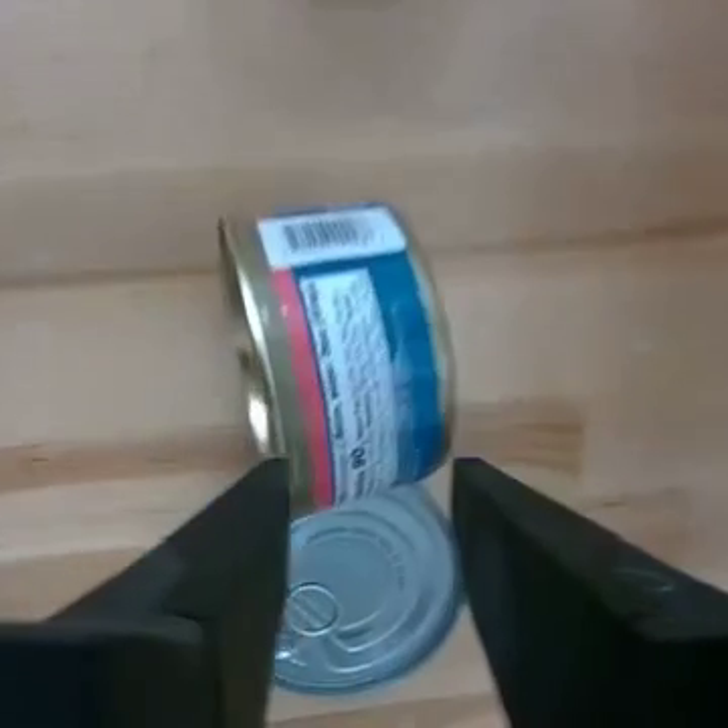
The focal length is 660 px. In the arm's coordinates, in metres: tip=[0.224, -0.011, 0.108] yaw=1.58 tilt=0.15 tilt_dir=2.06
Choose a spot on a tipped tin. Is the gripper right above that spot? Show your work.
Tipped tin: at (338, 375)
Where the gripper would land: (343, 423)
Offset right in the image ≈ -0.001 m
Offset up in the image ≈ 0.011 m
Image right, in the arm's axes = (cos(yaw), sin(yaw)) = (cos(1.58), sin(1.58)) = (-0.009, 1.000)
Image up, in the arm's axes = (-sin(yaw), cos(yaw)) = (-1.000, -0.009)
Move = offset right × image right + offset up × image up = -0.001 × (-0.009, 1.000) + 0.011 × (-1.000, -0.009) = (-0.011, -0.001) m
Goal = tip + move = (0.224, -0.011) + (-0.011, -0.001) = (0.213, -0.012) m
Length of the move = √((-0.011)² + (-0.001)²) = 0.011 m
Lined up (within 0.02 m)? 0.011 < 0.02, so yes
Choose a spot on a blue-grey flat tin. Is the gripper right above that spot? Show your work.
Blue-grey flat tin: at (348, 589)
Where the gripper would land: (343, 423)
Offset right in the image ≈ 0.013 m
Offset up in the image ≈ -0.083 m
Image right, in the arm's axes = (cos(yaw), sin(yaw)) = (cos(1.58), sin(1.58)) = (-0.009, 1.000)
Image up, in the arm's axes = (-sin(yaw), cos(yaw)) = (-1.000, -0.009)
Move = offset right × image right + offset up × image up = 0.013 × (-0.009, 1.000) + (-0.083) × (-1.000, -0.009) = (0.083, 0.014) m
Goal = tip + move = (0.224, -0.011) + (0.083, 0.014) = (0.307, 0.003) m
Length of the move = √(0.083² + 0.014²) = 0.084 m
Lined up (within 0.02 m)? 0.084 ≥ 0.02, so no
